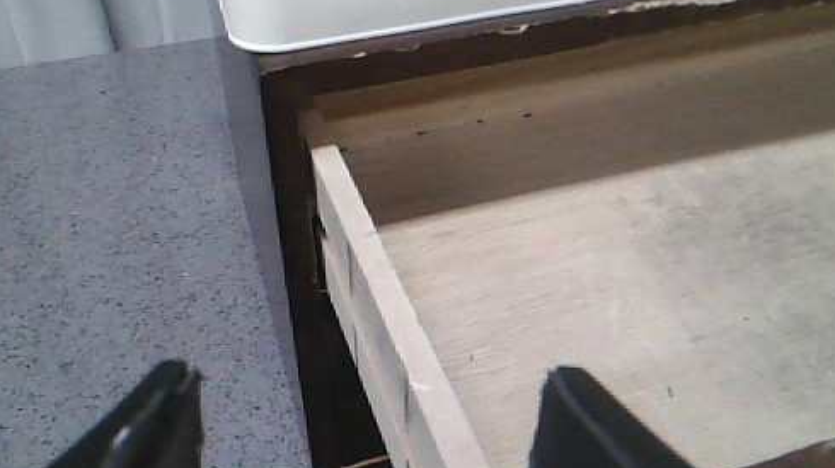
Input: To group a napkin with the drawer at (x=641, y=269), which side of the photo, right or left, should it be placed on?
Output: right
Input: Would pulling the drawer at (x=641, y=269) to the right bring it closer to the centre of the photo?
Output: no
